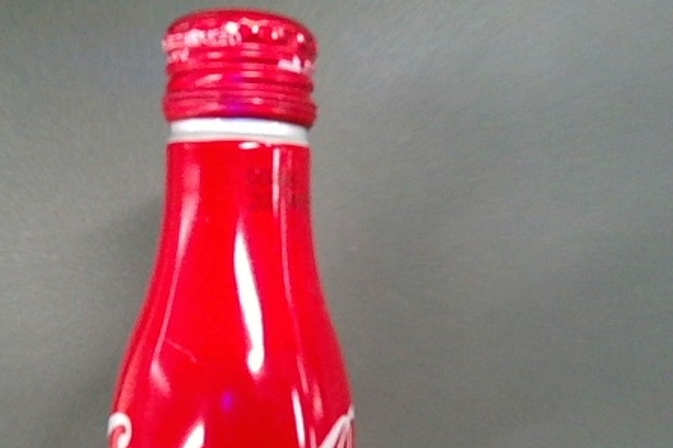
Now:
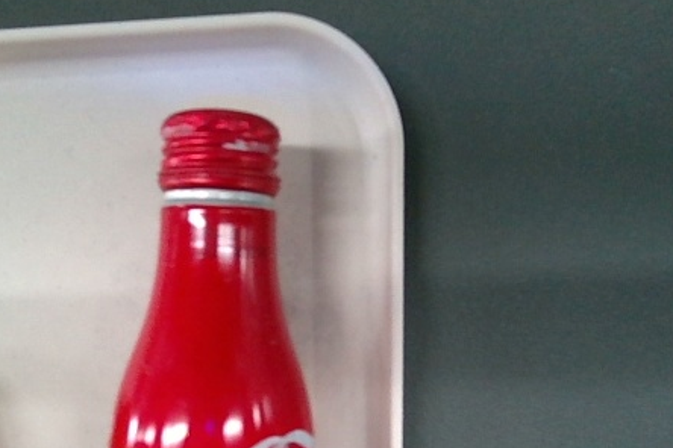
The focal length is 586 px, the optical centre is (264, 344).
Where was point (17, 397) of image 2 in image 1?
out of view
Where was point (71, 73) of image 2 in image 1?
out of view
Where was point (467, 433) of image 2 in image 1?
out of view
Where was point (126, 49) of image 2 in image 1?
out of view
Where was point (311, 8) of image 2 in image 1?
out of view
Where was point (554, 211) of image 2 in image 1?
out of view
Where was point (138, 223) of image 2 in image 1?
out of view
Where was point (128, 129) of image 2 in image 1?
out of view
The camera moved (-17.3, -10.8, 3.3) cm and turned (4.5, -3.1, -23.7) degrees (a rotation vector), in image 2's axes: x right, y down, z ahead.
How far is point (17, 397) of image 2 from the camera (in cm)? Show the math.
Match in image 1: out of view, so can't triangulate
Depth ≈ 18.1 cm
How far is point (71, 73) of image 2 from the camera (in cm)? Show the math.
Match in image 1: out of view, so can't triangulate
Depth ≈ 16.7 cm
